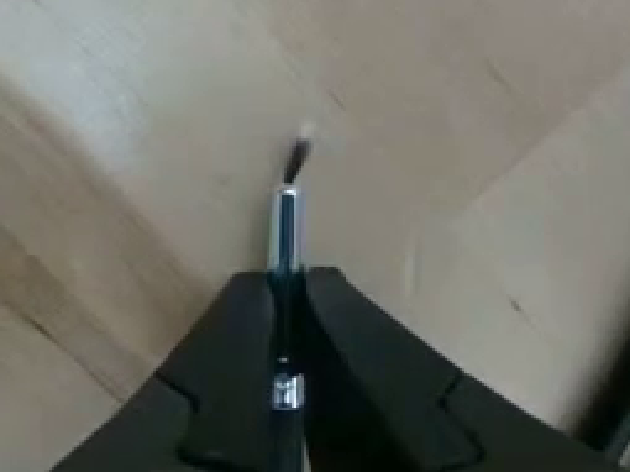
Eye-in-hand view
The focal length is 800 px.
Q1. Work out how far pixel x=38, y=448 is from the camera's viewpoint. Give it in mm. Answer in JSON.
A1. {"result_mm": 106}

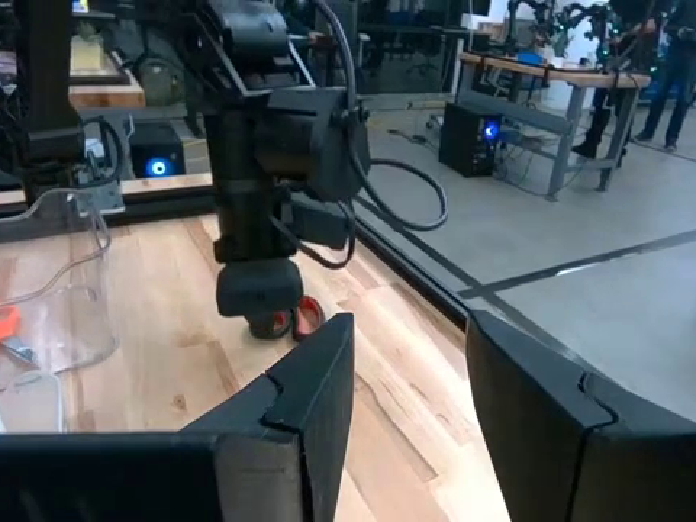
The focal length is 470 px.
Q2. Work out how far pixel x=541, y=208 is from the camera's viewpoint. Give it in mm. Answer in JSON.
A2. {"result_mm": 3131}

